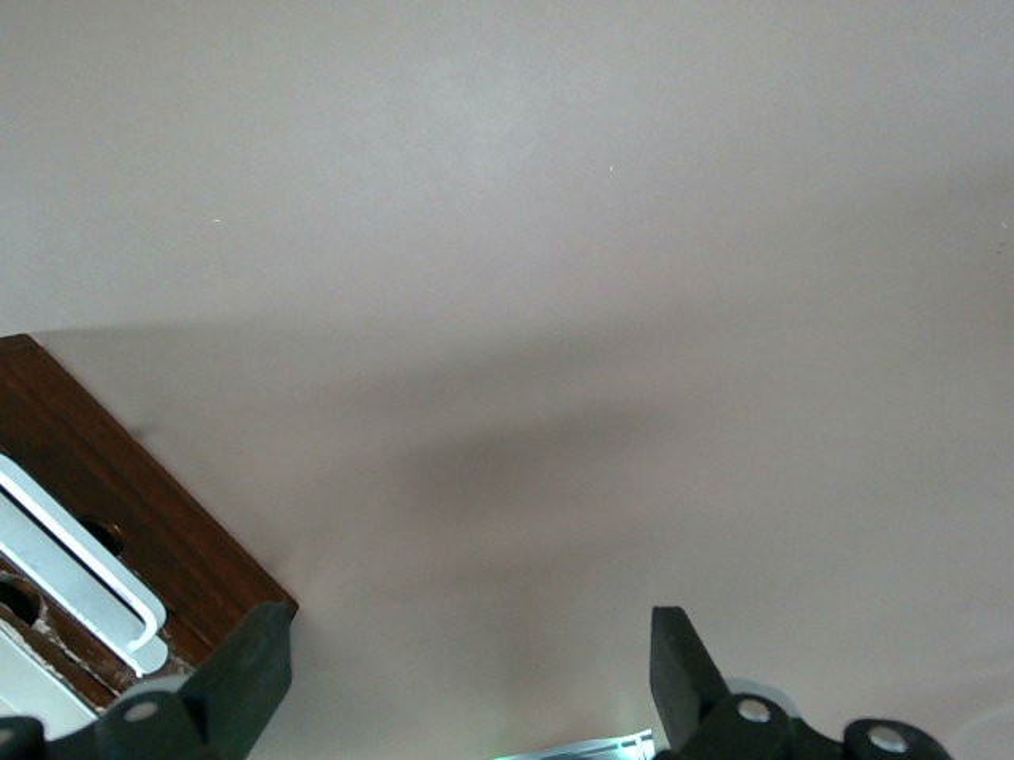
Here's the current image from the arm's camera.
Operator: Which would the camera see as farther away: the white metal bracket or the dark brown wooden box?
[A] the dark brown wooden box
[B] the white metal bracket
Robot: A
